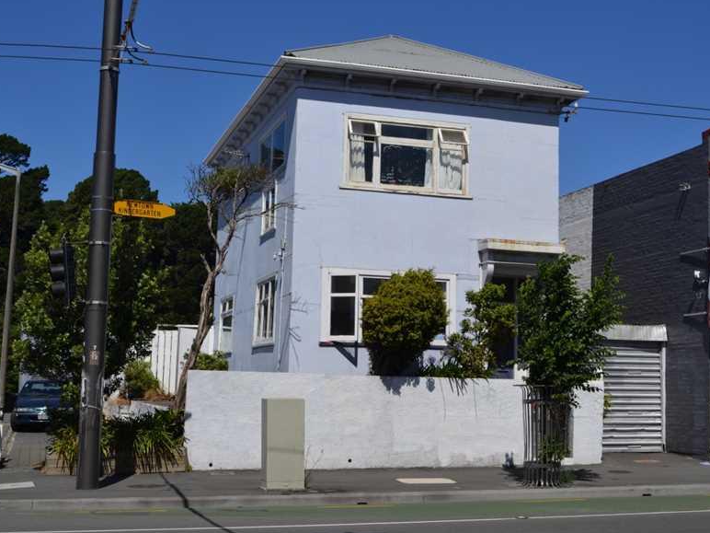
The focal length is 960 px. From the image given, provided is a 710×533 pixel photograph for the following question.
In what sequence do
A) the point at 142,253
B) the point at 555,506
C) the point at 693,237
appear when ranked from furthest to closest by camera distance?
the point at 693,237 > the point at 142,253 > the point at 555,506

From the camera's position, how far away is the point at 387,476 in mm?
18022

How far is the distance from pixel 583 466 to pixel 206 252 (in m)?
44.6

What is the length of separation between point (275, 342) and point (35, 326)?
572cm

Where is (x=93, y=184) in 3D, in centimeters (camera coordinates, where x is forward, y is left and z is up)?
(1596, 436, 136)

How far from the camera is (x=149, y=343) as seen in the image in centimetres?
1884

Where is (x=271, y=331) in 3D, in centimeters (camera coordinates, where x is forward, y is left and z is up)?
(2228, 194, -152)

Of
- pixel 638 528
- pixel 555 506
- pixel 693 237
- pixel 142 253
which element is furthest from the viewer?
pixel 693 237

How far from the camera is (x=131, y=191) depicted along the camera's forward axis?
56.5m

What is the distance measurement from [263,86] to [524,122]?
6.20 m

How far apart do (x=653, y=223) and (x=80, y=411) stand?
14331 mm

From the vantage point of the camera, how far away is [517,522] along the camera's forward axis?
13038 millimetres

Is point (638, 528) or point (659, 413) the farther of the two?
point (659, 413)

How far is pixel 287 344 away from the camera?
2075 cm

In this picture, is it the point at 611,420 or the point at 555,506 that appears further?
the point at 611,420

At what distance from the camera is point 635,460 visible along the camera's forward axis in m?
21.1

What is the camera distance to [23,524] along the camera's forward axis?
12415 mm

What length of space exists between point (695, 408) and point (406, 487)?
8376 millimetres

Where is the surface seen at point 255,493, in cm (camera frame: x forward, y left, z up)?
(1530, 159, -363)

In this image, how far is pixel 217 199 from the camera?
69.2 feet

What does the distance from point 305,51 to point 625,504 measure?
11.7 meters

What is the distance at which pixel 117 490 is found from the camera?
50.6 feet
